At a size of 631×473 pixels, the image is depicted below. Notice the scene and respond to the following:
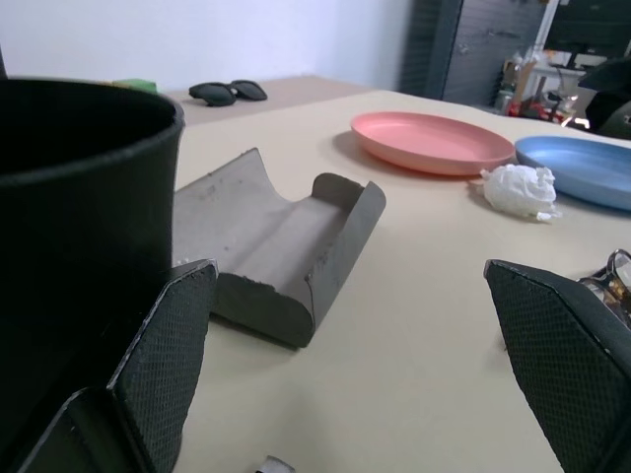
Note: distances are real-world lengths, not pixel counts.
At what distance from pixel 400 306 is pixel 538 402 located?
0.13 metres

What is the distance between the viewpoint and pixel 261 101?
2.089 ft

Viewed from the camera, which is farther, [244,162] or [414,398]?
[244,162]

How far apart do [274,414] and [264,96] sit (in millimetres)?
593

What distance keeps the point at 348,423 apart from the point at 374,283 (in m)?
0.10

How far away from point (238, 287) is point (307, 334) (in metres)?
0.04

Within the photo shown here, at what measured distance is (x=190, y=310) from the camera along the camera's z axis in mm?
81

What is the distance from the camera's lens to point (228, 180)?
0.27 m

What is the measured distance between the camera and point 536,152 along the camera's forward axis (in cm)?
47.0

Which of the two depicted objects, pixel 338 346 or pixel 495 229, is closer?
pixel 338 346

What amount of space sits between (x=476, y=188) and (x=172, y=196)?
0.35m

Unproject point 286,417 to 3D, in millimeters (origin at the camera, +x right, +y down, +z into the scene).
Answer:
(-11, 67, 146)

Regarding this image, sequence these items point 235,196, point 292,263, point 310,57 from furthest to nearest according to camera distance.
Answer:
point 310,57 > point 235,196 > point 292,263

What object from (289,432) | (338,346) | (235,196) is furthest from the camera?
(235,196)

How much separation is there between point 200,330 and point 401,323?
0.13m

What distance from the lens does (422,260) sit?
9.97 inches

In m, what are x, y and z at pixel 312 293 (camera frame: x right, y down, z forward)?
(-0.002, 0.022, 0.163)

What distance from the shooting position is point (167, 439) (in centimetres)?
6.6

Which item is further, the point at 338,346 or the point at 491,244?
the point at 491,244

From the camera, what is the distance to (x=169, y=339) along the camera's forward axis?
0.228 ft

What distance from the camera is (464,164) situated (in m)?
0.38

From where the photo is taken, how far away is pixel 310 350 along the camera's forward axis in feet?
0.58

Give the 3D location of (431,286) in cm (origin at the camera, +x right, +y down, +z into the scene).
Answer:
(6.8, 2.8, 23.0)
